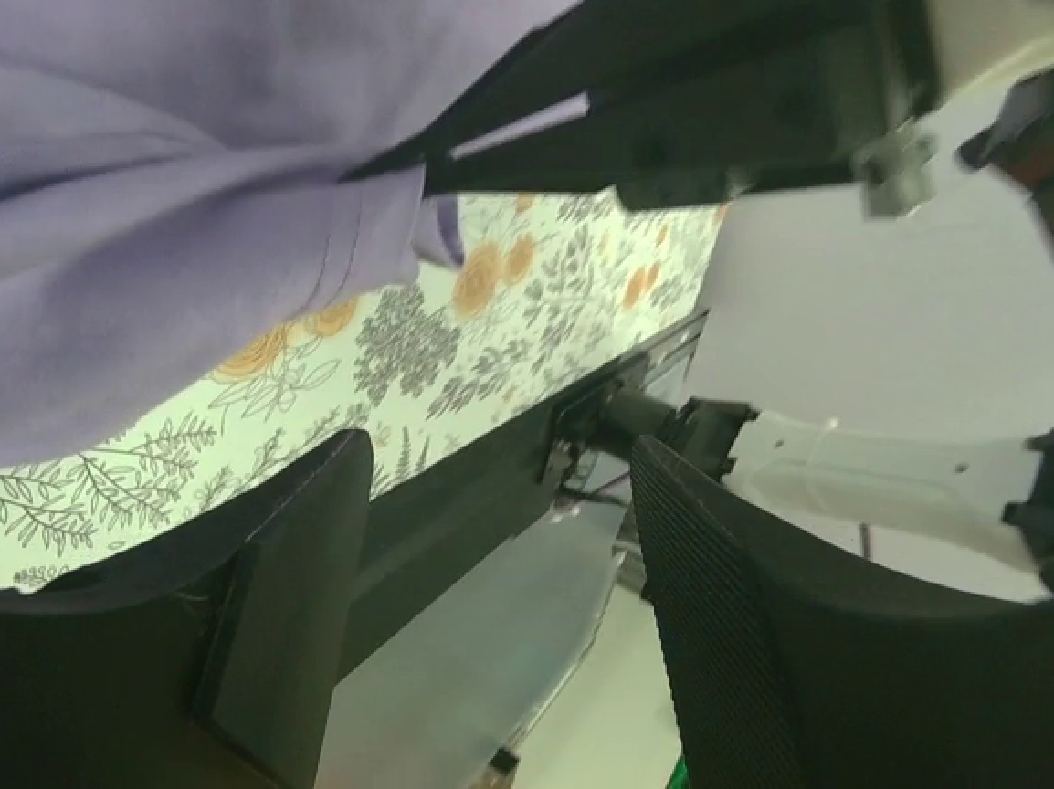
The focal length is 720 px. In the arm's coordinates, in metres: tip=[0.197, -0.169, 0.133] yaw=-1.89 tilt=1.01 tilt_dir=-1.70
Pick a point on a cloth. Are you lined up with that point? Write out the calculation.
Cloth: pixel (159, 84)
Where the gripper would land if lowered straight down: (242, 320)
Offset right in the image: about 0.025 m, ignoring height (the point only appears left of the landing spot because of the viewpoint)
Offset up in the image: about 0.043 m
Image right, in the arm's axes = (cos(yaw), sin(yaw)) = (cos(-1.89), sin(-1.89)) = (-0.314, -0.949)
Image up, in the arm's axes = (-sin(yaw), cos(yaw)) = (0.949, -0.314)
Move = offset right * image right + offset up * image up = 0.025 * (-0.314, -0.949) + 0.043 * (0.949, -0.314) = (0.033, -0.037) m
New position = tip + move = (0.197, -0.169) + (0.033, -0.037) = (0.230, -0.206) m
Length of the move = sqrt(0.033^2 + (-0.037)^2) = 0.050 m
Lined up (within 0.02 m)? 0.050 >= 0.02, so no
